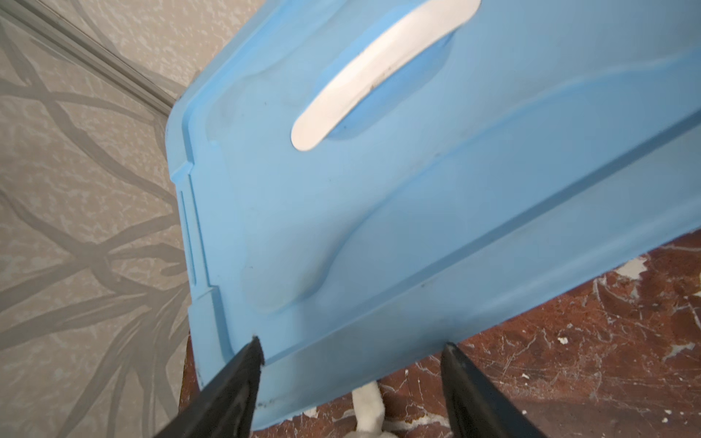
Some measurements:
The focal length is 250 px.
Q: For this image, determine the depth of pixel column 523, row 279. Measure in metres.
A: Roughly 0.084 metres
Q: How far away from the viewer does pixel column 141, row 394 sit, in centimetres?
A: Roughly 37.8 centimetres
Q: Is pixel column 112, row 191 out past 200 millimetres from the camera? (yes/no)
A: Yes
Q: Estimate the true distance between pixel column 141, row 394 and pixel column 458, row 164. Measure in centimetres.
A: Roughly 53.4 centimetres
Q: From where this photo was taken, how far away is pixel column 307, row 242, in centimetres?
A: Roughly 12.9 centimetres
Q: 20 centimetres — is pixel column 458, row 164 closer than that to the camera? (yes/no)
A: Yes
